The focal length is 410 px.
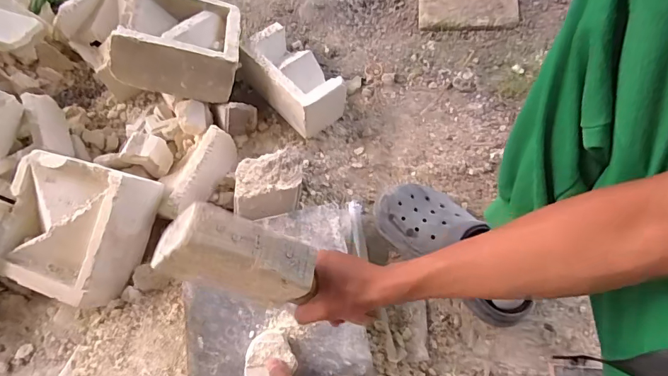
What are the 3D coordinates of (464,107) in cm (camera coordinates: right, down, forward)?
(25.3, -15.7, 80.8)

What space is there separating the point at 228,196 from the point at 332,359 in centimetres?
32.9

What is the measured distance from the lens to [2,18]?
77.6cm

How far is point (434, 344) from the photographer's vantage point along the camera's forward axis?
24.11 inches

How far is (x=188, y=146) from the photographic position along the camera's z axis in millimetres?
766

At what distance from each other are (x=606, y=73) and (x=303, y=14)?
2.336ft

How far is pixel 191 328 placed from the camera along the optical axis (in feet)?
1.854

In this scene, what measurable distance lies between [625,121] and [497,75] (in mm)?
527

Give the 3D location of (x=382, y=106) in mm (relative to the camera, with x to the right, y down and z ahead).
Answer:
(96, -161, 819)

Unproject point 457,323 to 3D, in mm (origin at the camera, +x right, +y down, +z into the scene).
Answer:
(186, 204, 632)

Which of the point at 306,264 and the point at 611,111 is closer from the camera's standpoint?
the point at 611,111

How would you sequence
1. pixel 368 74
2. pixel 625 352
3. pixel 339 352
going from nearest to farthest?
pixel 625 352 < pixel 339 352 < pixel 368 74

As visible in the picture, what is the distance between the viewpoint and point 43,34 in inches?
32.16

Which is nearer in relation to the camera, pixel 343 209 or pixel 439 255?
pixel 439 255

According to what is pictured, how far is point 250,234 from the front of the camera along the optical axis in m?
0.403

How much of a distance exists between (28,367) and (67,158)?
1.020ft

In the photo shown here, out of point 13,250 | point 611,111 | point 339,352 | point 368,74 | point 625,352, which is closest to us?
point 611,111

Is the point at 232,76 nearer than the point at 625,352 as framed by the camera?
No

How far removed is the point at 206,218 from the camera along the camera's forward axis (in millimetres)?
384

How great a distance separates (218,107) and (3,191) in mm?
379

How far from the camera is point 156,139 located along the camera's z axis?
71.8cm

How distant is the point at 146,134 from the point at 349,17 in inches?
20.04

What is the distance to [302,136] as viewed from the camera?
31.15 inches
